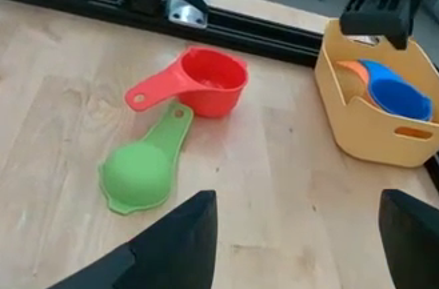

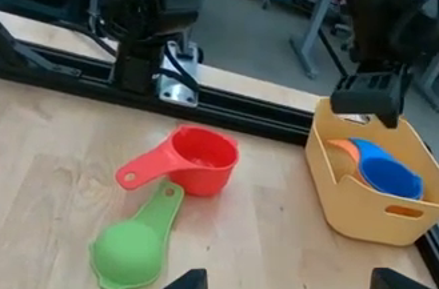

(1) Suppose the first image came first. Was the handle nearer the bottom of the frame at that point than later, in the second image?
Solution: no
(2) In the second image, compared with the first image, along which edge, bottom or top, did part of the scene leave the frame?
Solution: bottom
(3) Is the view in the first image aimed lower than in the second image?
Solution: yes
